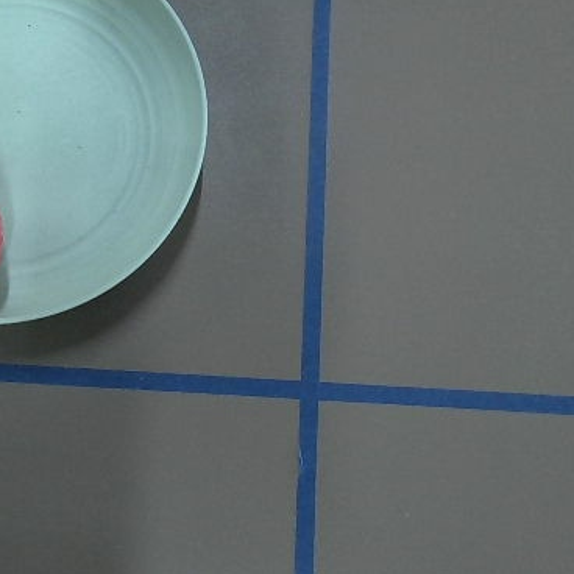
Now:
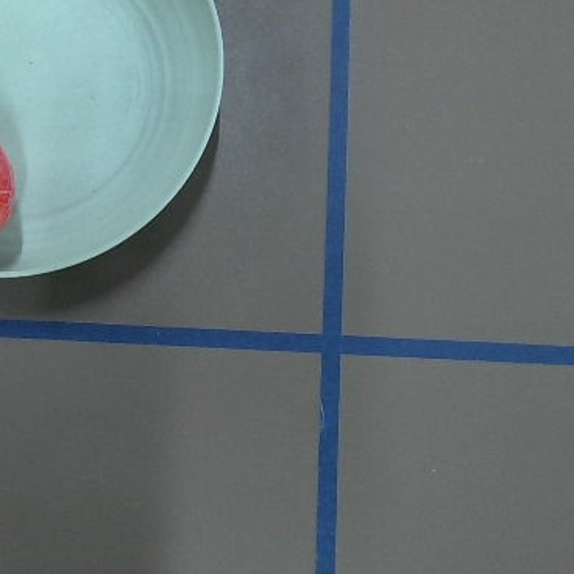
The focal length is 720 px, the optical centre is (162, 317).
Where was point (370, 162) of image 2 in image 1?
[347, 214]
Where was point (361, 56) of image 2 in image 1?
[339, 112]
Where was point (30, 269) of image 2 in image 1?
[16, 315]
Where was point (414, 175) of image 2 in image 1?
[389, 227]
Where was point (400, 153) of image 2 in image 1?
[375, 206]
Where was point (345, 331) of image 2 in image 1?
[322, 378]
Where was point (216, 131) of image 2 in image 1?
[199, 182]
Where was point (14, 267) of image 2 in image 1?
[1, 313]
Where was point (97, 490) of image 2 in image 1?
[80, 533]
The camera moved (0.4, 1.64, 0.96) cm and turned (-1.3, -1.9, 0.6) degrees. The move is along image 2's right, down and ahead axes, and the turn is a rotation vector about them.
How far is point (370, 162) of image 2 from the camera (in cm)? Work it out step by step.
Match in image 1: (347, 214)
Lens distortion: small
With the camera's turn undone = (347, 214) rotated by (1.3, 1.9, -0.6) degrees = (372, 194)
Disparity in y = 194 - 162 = 32 px
Pixels from centre = 194 - 317 = -123 px
Depth = (focal length · move down - pixels from centre · move ahead) / disparity = (720 · 1.64 - (-123) · 0.96) / 32 = (1180.8 - (-118.08)) / 32 = 1298.88 / 32 = 40.6 cm
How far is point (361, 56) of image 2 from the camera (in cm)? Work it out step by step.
Match in image 1: (339, 112)
Lens distortion: small
With the camera's turn undone = (339, 112) rotated by (1.3, 1.9, -0.6) degrees = (364, 90)
Disparity in y = 90 - 56 = 34 px
Pixels from centre = 90 - 317 = -227 px
Depth = (focal length · move down - pixels from centre · move ahead) / disparity = (720 · 1.64 - (-227) · 0.96) / 34 = (1180.8 - (-217.92)) / 34 = 1398.72 / 34 = 41.1 cm
